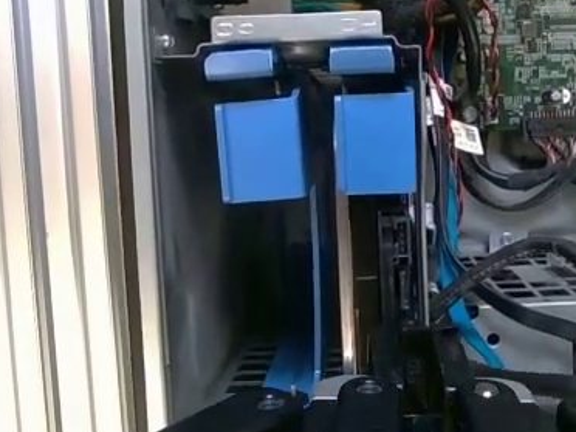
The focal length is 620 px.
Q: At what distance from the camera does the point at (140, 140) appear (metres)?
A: 0.150 m
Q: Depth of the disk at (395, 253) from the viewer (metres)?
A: 0.165 m
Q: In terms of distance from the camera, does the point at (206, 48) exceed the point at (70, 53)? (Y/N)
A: N
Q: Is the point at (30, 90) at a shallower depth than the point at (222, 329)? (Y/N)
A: N
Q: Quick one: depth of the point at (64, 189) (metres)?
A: 0.334 m
